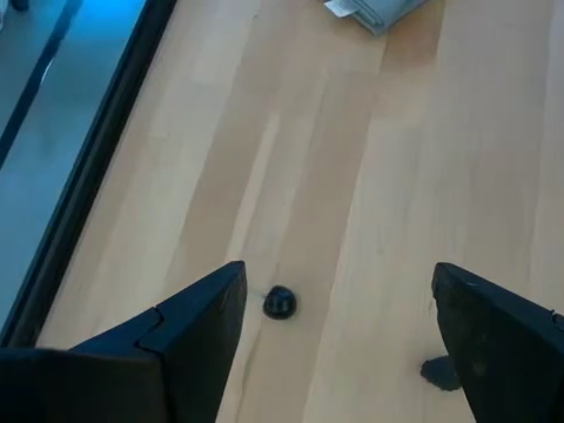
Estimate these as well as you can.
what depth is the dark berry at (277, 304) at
288 millimetres
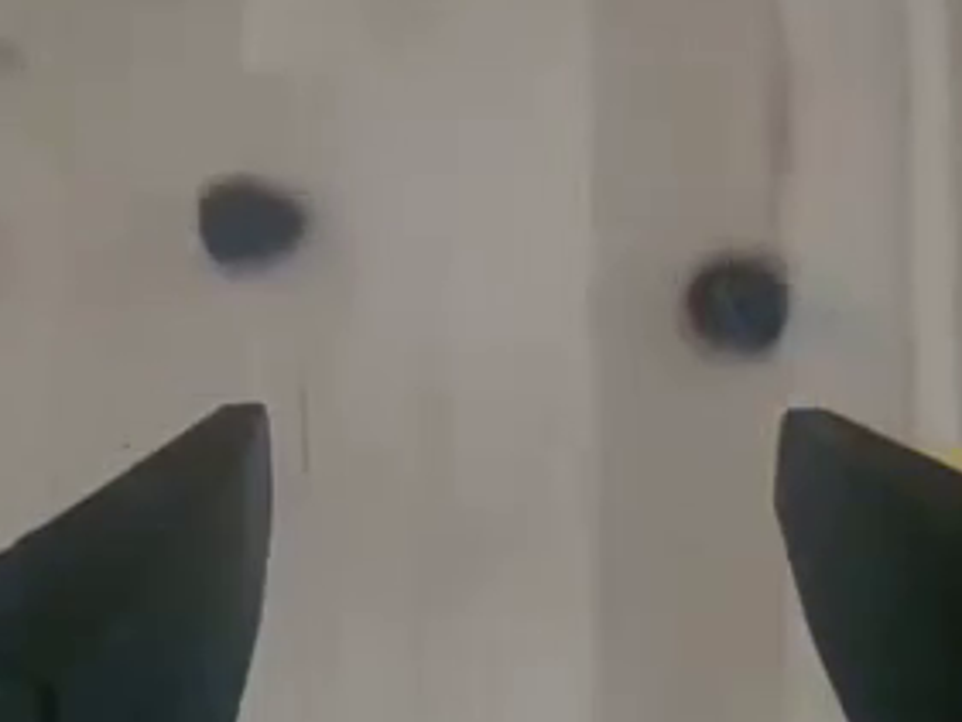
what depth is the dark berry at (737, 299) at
269 millimetres
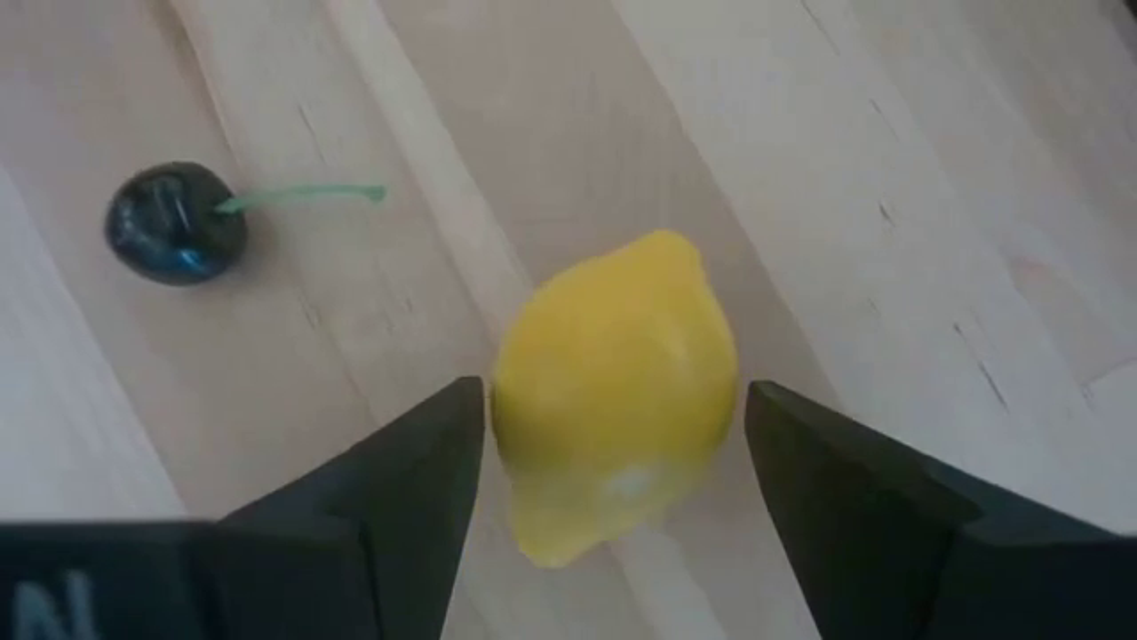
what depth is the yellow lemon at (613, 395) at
95 millimetres
